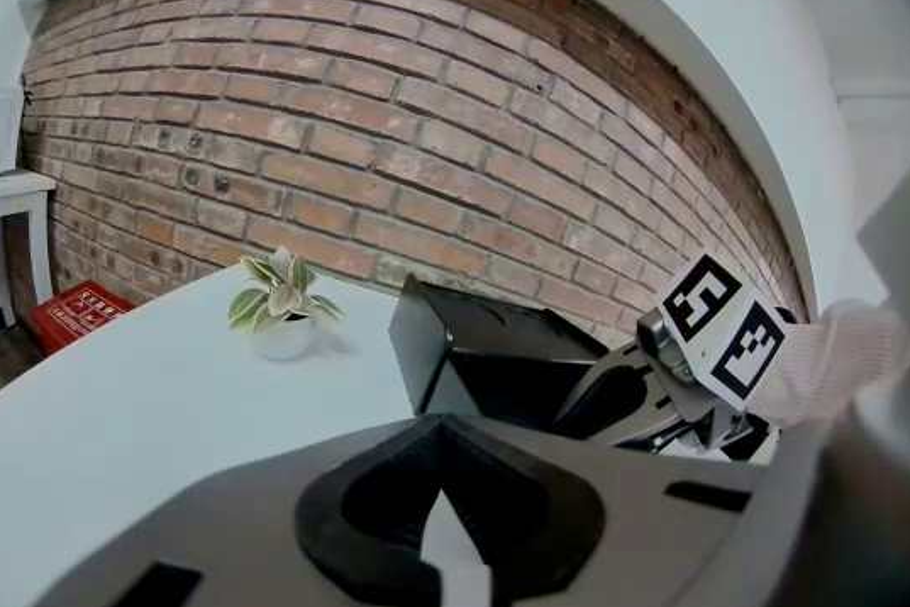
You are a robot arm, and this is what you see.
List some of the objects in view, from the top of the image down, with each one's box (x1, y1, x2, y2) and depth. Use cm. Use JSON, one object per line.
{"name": "potted plant", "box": [229, 246, 342, 359], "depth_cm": 16.7}
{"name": "black box", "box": [390, 275, 608, 429], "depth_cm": 18.4}

